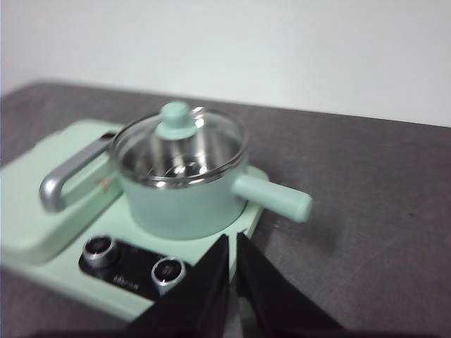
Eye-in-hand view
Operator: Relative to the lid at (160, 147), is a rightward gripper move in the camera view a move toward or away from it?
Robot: away from
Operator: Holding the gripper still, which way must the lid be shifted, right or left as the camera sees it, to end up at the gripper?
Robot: right
